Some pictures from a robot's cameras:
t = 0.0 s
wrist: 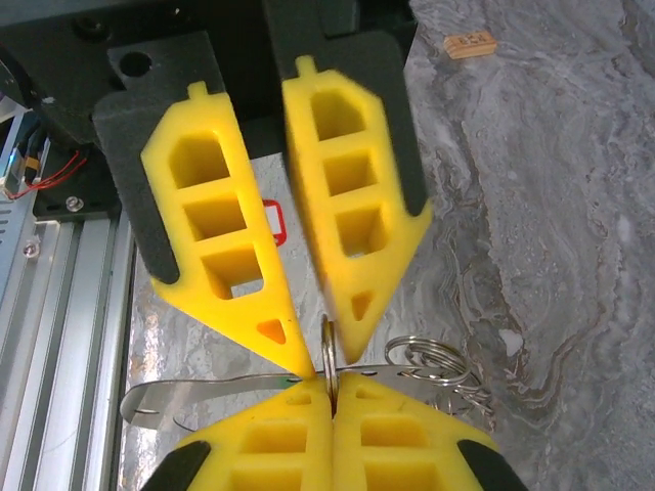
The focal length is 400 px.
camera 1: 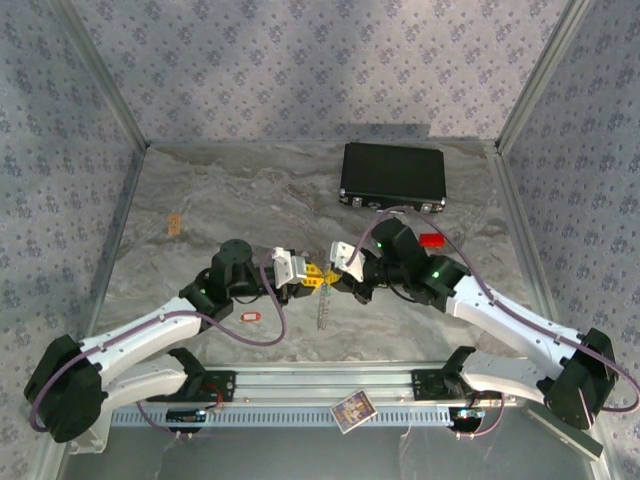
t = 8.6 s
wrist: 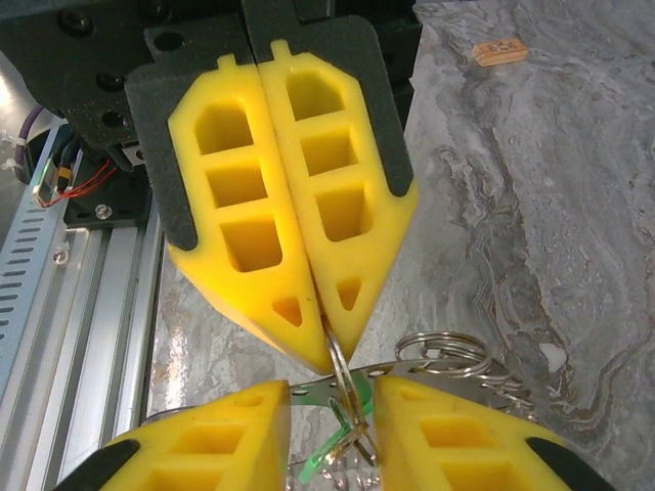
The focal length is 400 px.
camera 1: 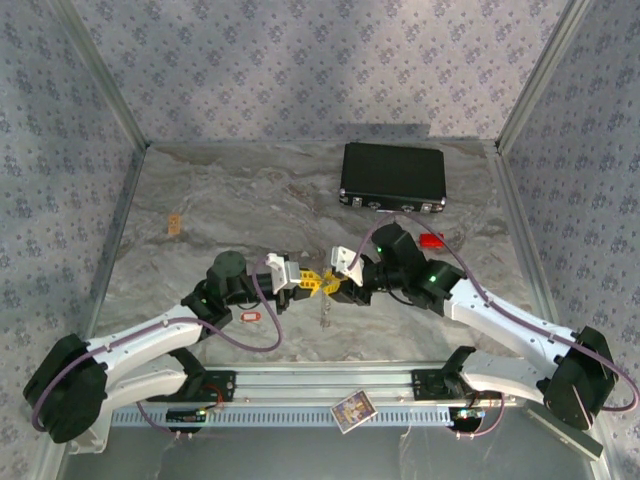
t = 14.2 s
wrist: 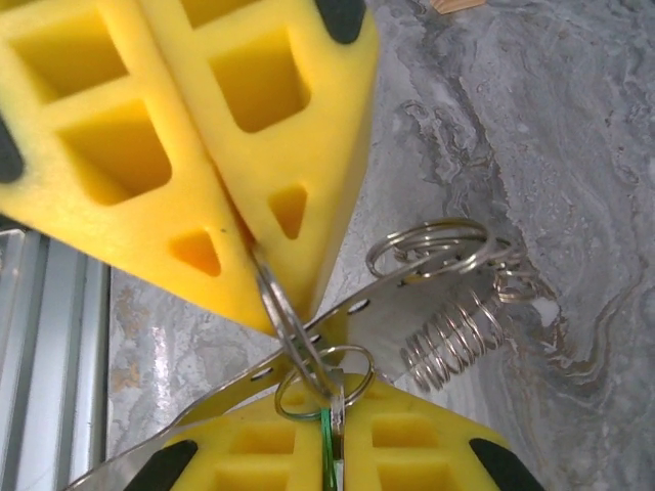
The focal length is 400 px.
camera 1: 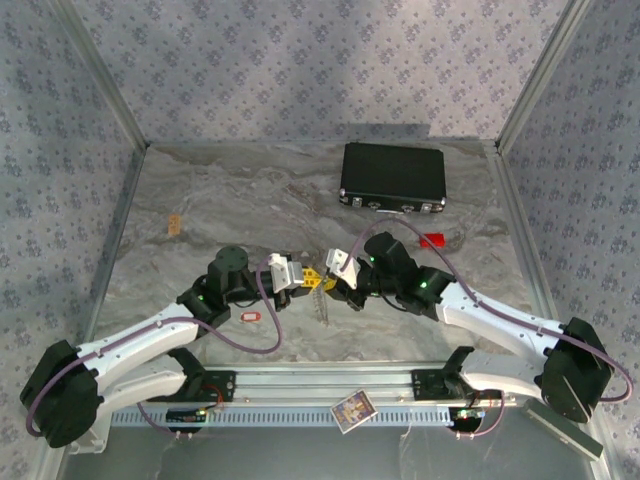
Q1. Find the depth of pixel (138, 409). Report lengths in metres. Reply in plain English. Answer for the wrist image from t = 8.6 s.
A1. 0.271m from the camera.

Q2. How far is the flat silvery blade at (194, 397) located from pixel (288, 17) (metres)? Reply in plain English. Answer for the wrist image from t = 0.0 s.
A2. approx 0.262m

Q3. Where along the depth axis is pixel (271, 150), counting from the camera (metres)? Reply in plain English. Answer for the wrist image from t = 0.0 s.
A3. I'd estimate 0.137m.

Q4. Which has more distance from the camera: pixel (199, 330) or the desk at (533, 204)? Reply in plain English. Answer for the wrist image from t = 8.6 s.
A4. It's the desk at (533, 204).

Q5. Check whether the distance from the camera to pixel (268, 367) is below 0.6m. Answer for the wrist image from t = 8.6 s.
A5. yes

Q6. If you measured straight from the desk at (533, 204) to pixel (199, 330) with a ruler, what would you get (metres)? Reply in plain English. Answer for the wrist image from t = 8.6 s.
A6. I get 0.315m.

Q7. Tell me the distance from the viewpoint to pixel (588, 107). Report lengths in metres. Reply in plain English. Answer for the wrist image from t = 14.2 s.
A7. It's about 0.379m away.

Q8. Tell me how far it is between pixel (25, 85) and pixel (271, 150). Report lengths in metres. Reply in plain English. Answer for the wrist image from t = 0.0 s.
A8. My estimate is 0.273m.

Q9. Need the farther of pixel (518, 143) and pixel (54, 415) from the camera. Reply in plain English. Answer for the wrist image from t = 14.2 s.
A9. The more distant is pixel (518, 143).

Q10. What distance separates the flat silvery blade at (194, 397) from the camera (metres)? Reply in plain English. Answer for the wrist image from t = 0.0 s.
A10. Roughly 0.276m.

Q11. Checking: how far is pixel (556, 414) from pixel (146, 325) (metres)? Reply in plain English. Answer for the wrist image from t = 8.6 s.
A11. About 0.301m apart.

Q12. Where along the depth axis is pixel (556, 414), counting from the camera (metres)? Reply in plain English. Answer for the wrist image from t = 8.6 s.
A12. It's about 0.270m away.

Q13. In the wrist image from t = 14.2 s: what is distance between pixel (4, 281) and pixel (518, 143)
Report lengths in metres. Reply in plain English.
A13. Roughly 0.426m.

